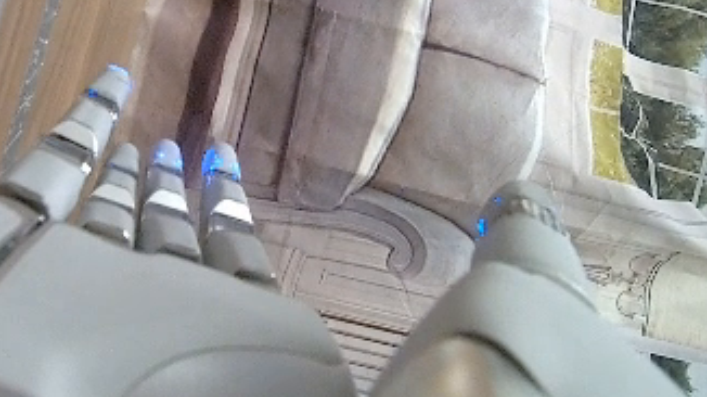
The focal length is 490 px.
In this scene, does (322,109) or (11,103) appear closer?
(11,103)

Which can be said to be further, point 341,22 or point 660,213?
point 660,213

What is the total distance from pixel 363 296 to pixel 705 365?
0.460 m

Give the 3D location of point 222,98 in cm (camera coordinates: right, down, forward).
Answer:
(-13.9, -9.7, 49.1)

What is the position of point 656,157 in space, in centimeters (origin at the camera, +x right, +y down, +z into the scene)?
(37.0, -5.6, 74.3)

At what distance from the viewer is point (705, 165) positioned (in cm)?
76.9

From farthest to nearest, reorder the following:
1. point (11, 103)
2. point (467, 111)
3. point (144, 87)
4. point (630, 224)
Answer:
point (630, 224) → point (467, 111) → point (144, 87) → point (11, 103)

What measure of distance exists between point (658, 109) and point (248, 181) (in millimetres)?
551

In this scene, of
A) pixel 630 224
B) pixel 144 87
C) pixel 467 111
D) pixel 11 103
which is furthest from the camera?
pixel 630 224

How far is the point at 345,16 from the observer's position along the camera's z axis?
513mm

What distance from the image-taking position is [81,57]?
1.095 ft

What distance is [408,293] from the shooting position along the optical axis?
61.6cm

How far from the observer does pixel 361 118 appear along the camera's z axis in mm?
526

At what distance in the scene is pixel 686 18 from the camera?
2.473ft

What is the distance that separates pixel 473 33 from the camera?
0.570m

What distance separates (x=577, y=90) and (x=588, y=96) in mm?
21

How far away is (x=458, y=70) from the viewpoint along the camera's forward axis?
0.560 m

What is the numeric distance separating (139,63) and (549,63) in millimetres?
470

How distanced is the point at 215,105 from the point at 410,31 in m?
0.222

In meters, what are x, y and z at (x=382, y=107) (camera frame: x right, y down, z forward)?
(0.026, -0.091, 0.532)

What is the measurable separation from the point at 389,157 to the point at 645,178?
370 millimetres

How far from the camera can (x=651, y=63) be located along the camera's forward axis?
0.740 meters

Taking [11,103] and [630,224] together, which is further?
[630,224]
